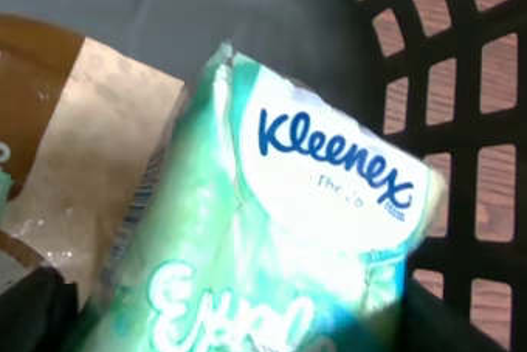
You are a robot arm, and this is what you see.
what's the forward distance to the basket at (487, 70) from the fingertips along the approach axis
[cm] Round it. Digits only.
7
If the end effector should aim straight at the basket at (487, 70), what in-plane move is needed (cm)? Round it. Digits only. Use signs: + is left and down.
(-8, -2)
